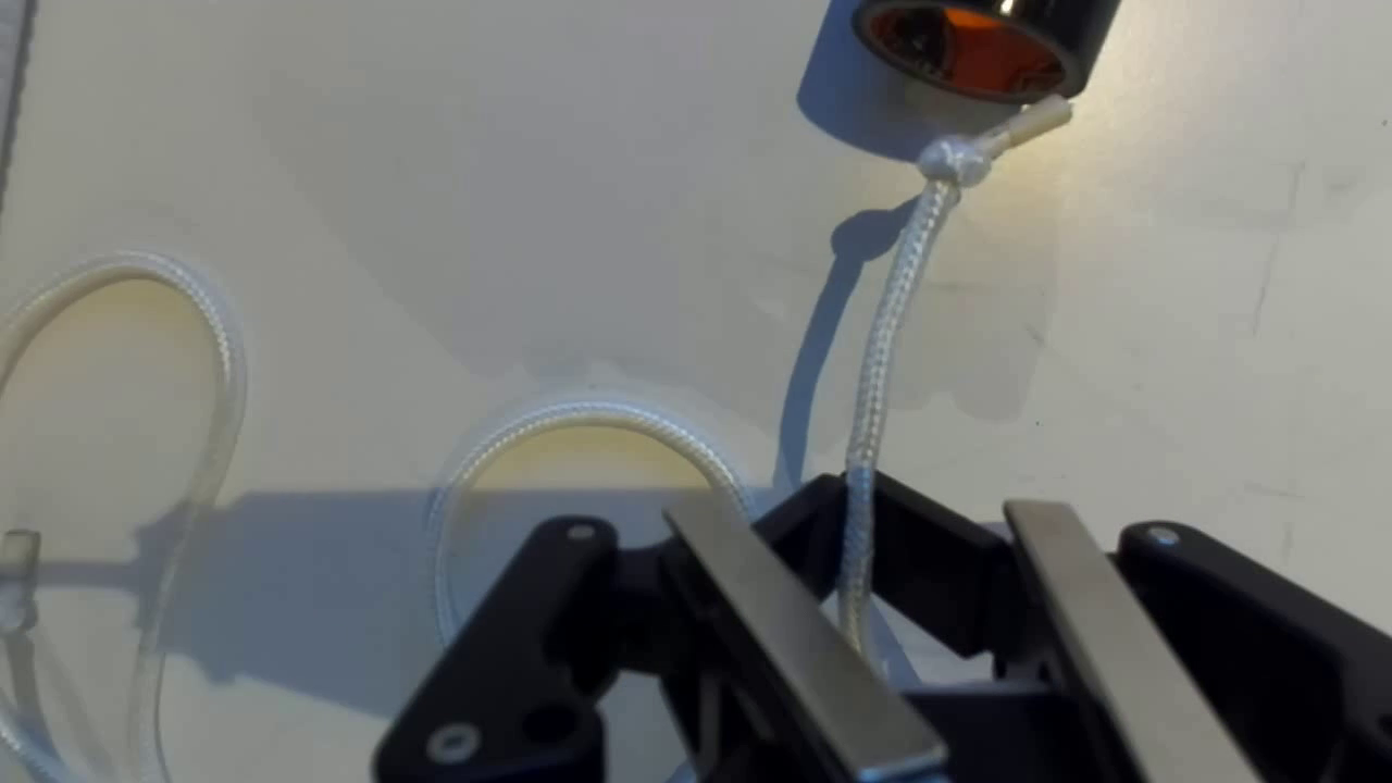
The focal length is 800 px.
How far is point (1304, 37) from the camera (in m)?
0.17
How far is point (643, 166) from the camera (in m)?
0.18
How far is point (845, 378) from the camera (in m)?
0.18
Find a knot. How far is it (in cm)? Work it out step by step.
Pixel: (954, 161)
Edge pixels: (922, 152), (990, 169)
Span in pixels = sqrt((990 - 922)^2 + (169 - 152)^2) = 70 px
Actual span: about 1.4 cm
Distance = focal length * actual span / span in pixels = 800 * 1.4 / 70 = 16.0 cm
